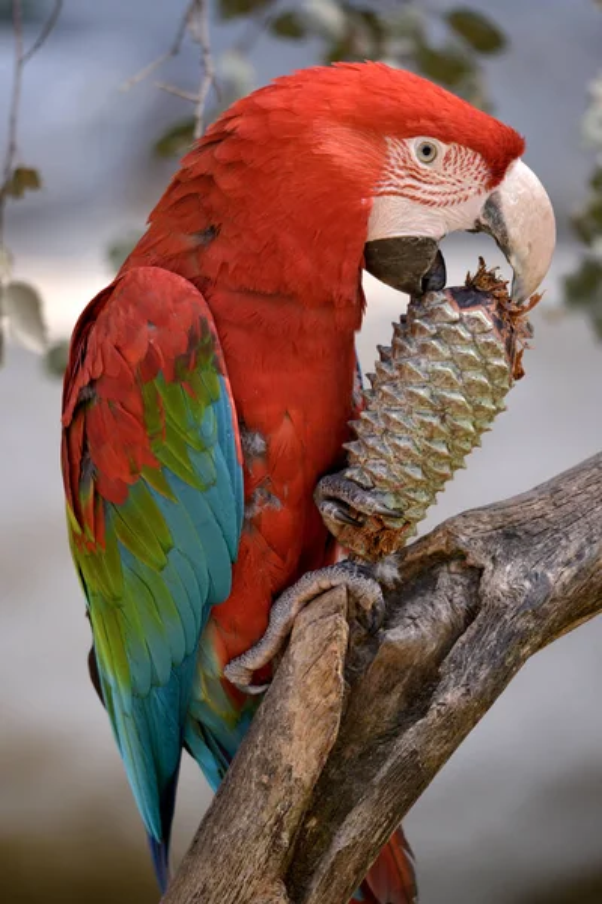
In this picture, how far from the camera is the red parrot? Answer in a sentence. Answer: Seen from the camera, the red parrot lies at a depth of 735 mm.
the depth at the pine cone? Answer in a sentence. Answer: The estimated depth of the pine cone from the camera is 697 mm.
Is pixel (429, 149) in excess of 300 mm from the lens? True or false? Answer: True.
Report the depth value at pixel (455, 713). Answer in a sentence. Answer: From the lens, pixel (455, 713) is about 707 mm away.
How far does the camera sit from pixel (309, 604)? Answer in a sentence. Answer: The camera depth at pixel (309, 604) is 740 mm.
Estimate depth: pixel (184, 363). Answer in a sentence. Answer: Pixel (184, 363) is at a depth of 718 mm.
